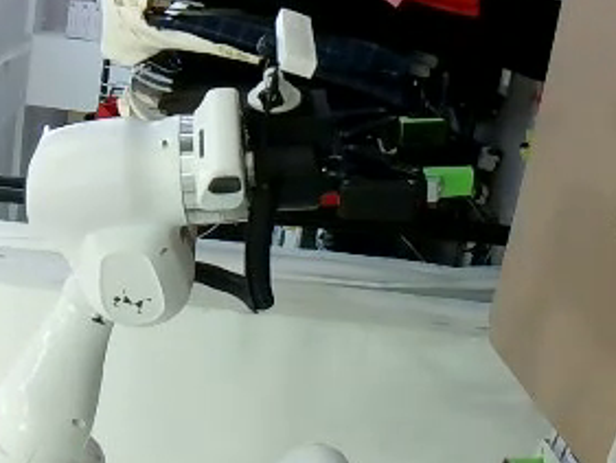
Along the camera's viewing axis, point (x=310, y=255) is 244.2 centimetres out.
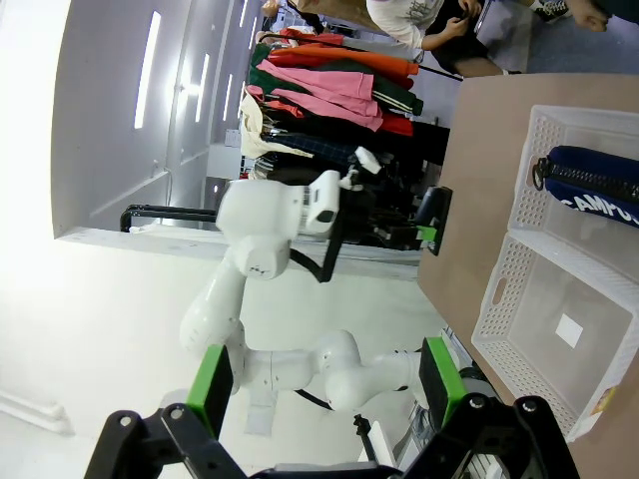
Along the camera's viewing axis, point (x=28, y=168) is 158.4 centimetres out.
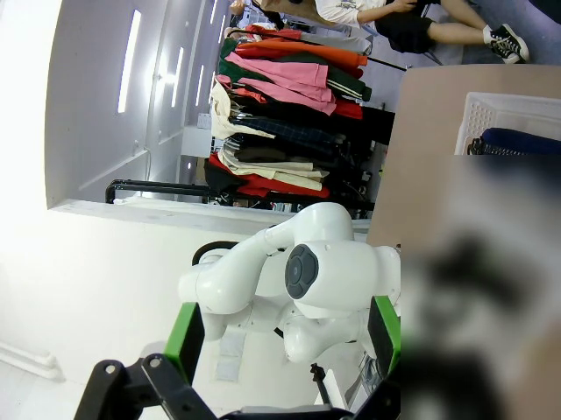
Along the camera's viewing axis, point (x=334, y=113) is 174.2 centimetres out.
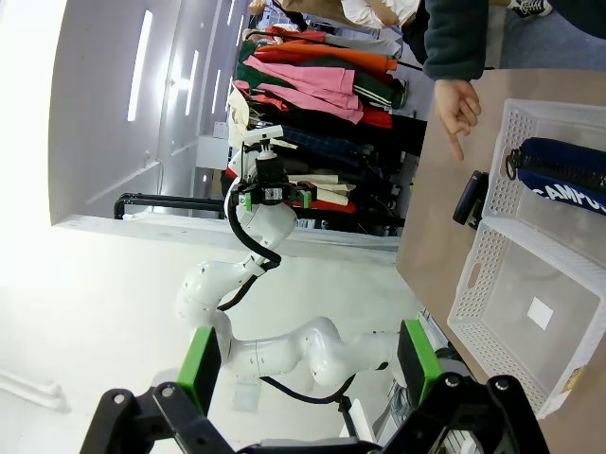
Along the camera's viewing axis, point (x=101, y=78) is 207.1 centimetres out.
